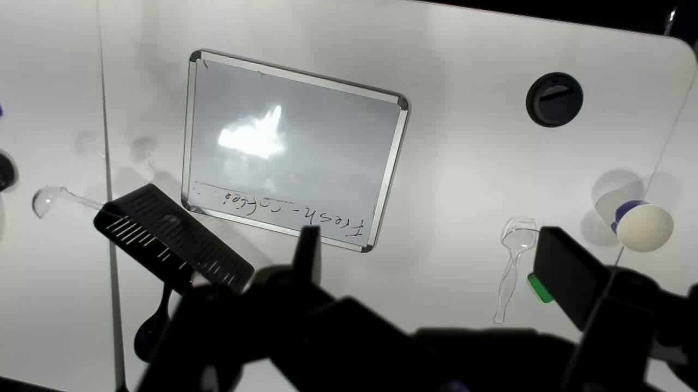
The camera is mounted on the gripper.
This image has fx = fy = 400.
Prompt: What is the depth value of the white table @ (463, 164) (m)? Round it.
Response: 0.64 m

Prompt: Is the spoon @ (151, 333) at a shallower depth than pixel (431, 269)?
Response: Yes

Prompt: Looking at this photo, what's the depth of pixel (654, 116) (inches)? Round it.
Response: 23 in

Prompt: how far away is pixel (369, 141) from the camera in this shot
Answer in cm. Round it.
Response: 65 cm

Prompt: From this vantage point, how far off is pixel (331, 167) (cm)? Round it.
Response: 67 cm

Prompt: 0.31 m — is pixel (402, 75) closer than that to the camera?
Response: No

